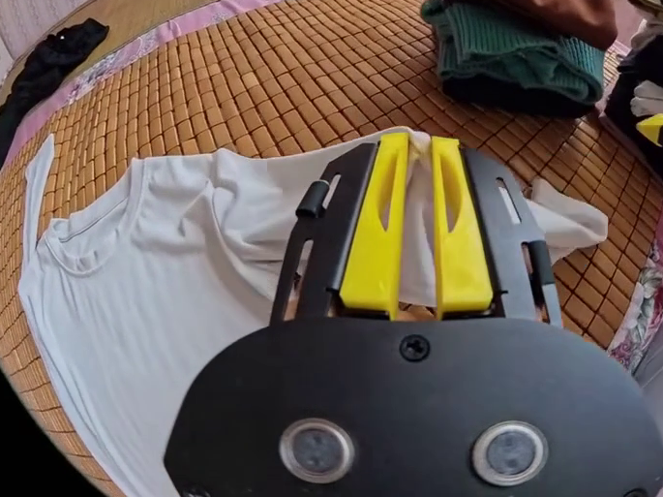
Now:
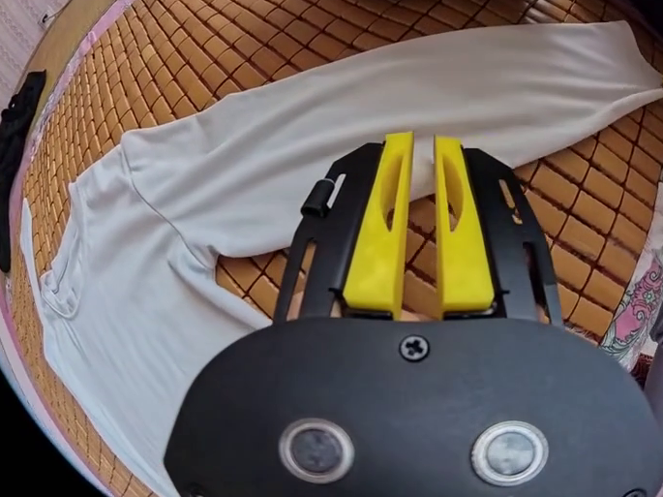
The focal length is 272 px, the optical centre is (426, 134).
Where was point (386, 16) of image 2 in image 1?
[466, 128]
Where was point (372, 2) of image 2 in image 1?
[456, 114]
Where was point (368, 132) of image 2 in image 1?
hidden
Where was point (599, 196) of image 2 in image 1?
[594, 284]
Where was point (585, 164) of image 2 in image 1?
[586, 261]
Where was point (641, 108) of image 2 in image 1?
[631, 227]
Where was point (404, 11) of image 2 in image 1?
[479, 127]
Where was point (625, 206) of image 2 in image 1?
[610, 294]
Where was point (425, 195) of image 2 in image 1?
hidden
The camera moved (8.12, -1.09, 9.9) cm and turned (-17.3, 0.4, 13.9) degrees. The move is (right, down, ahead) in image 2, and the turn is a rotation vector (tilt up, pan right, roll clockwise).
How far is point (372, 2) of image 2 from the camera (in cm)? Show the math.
Same point in image 1: (456, 114)
Lens distortion: too large to triangulate
Depth: about 28.5 cm
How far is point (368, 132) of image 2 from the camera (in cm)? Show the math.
Same point in image 1: hidden, so can't triangulate
Depth: about 21.4 cm
